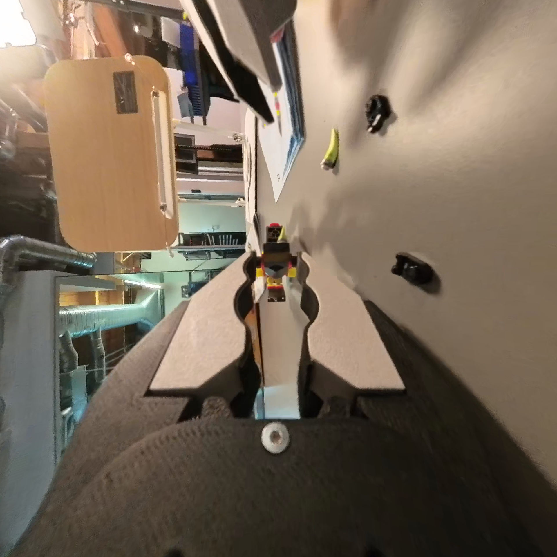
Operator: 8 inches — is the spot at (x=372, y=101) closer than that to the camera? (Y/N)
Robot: Y.
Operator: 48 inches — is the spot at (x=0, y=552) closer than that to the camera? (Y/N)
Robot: N.
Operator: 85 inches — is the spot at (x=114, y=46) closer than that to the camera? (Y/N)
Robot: N.
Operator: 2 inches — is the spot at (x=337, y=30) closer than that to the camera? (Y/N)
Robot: N.
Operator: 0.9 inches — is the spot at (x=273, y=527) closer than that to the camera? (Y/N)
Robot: N.
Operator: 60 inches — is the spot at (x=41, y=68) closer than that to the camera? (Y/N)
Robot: Y.
